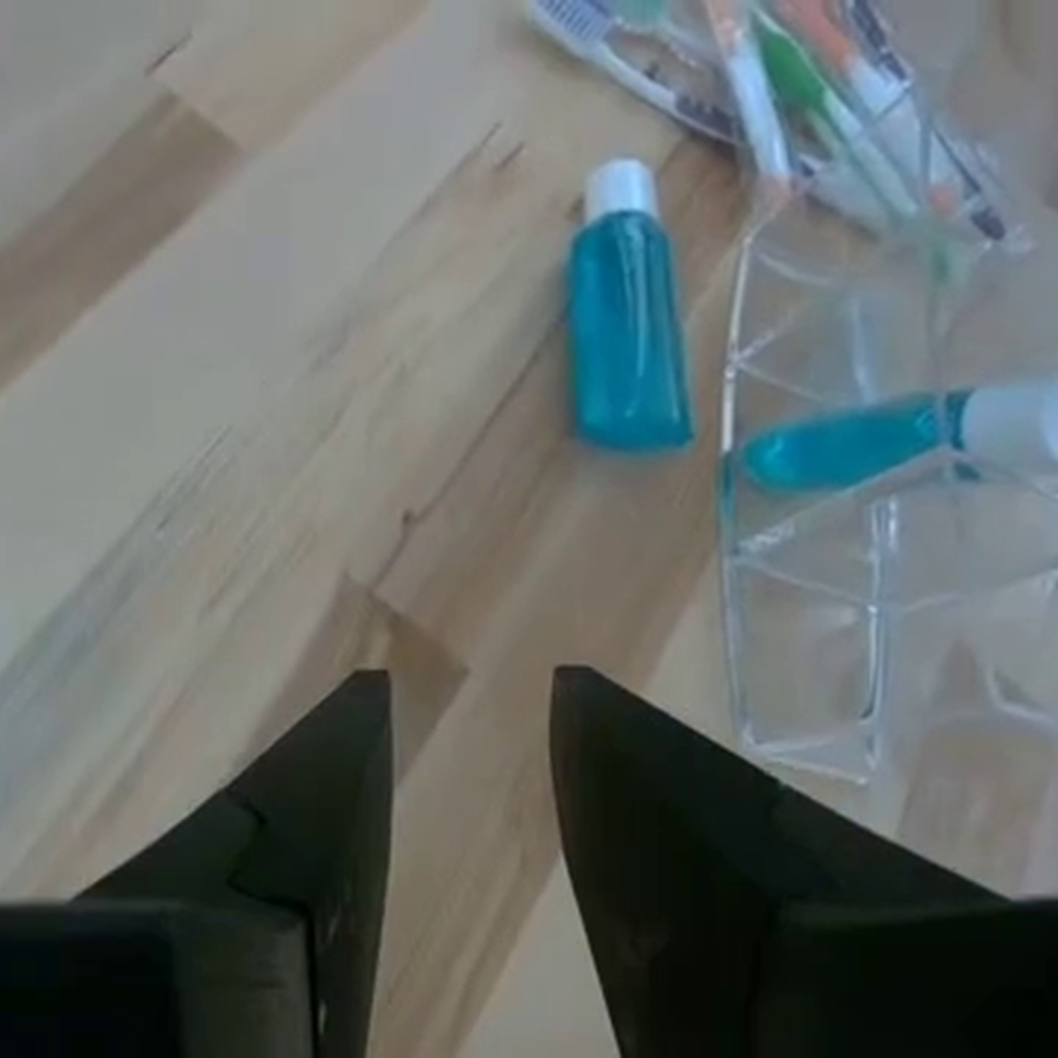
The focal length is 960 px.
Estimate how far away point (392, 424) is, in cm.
25.7
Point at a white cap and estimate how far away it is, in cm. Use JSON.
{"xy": [1038, 424], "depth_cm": 20.6}
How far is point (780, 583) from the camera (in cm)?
28.5
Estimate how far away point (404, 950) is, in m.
0.213
